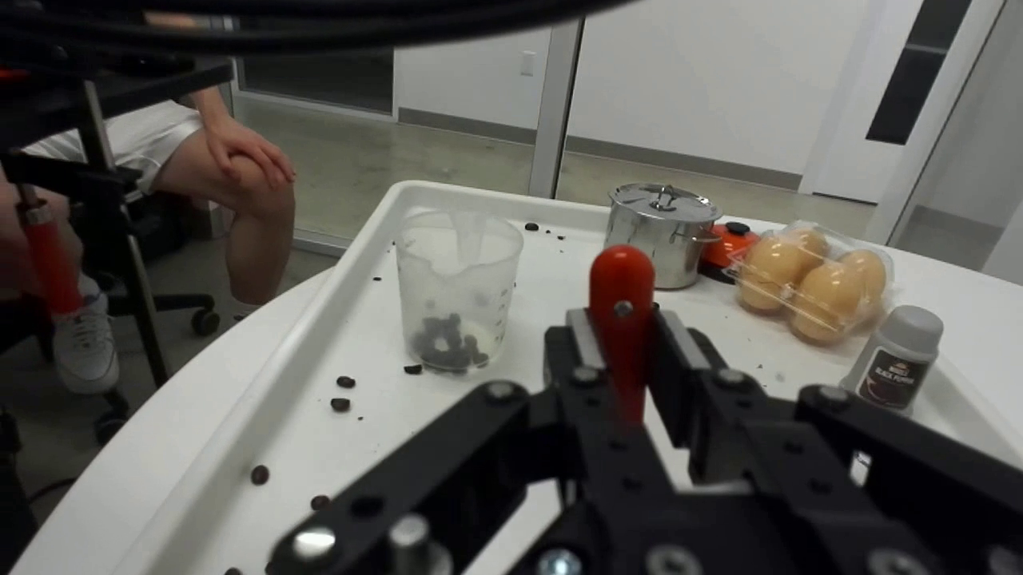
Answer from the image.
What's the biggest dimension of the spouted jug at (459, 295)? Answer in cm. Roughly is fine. ~11 cm
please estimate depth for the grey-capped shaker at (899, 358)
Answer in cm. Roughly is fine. ~37 cm
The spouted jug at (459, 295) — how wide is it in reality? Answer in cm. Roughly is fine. ~7 cm
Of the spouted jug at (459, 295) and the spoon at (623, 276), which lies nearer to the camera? The spoon
